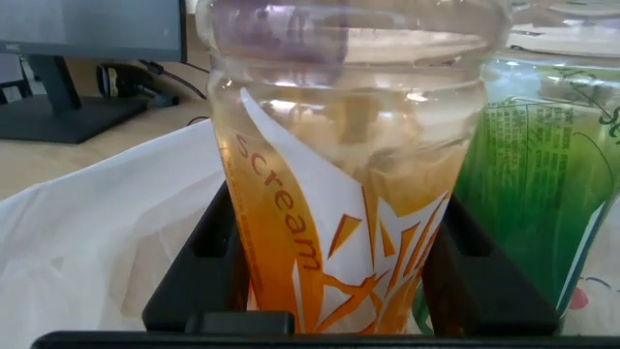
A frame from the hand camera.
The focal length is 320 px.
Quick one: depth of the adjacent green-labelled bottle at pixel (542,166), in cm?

10.6 cm

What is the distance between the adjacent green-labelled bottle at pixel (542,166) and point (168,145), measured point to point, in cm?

19.9 cm

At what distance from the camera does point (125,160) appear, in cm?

18.4 cm

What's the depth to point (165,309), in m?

0.066 m

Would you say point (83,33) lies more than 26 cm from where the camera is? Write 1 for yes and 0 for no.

1

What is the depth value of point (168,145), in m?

0.207 m

